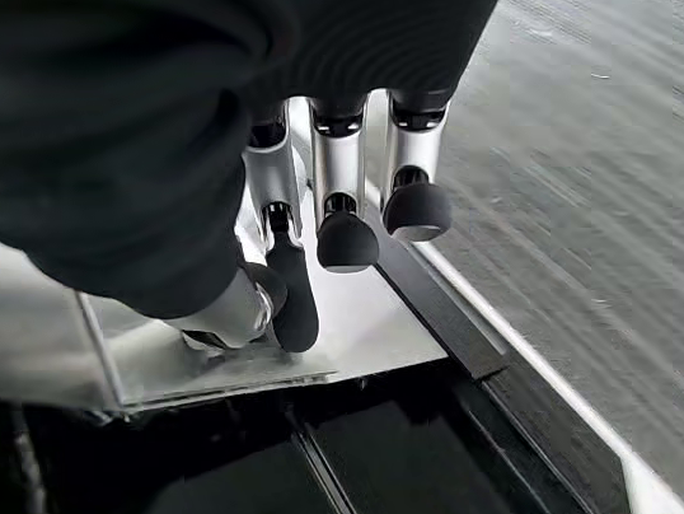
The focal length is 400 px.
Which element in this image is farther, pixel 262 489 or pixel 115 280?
pixel 262 489

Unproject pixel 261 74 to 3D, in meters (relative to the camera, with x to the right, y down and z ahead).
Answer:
(-0.013, -0.028, 0.065)

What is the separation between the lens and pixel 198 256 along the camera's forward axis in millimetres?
69

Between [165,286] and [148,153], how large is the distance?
0.03 m

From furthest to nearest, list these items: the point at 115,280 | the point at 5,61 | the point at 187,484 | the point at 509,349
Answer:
the point at 509,349
the point at 187,484
the point at 115,280
the point at 5,61

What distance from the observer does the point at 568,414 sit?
0.17 metres

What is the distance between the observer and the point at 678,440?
0.17m

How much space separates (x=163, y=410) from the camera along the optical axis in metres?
0.14

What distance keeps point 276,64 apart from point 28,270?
135 millimetres

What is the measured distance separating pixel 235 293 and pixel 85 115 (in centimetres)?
5.1

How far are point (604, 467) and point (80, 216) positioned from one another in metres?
0.20

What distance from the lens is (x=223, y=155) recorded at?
0.199ft

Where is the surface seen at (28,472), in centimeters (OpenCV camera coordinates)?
(-10.0, 6.9, 12.0)

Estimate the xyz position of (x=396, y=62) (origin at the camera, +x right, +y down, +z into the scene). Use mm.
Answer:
(10, -36, 78)

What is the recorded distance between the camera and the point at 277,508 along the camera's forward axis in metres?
0.13

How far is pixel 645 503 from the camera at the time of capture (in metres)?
0.15

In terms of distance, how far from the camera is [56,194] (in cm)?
4.9

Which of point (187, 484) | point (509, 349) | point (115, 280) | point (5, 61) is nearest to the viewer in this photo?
point (5, 61)

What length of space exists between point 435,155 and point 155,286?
111 mm

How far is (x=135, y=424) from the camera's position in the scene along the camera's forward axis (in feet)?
0.44

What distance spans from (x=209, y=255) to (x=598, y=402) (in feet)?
0.62

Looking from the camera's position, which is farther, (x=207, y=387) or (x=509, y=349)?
(x=509, y=349)

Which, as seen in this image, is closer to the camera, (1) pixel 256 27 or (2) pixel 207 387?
(1) pixel 256 27
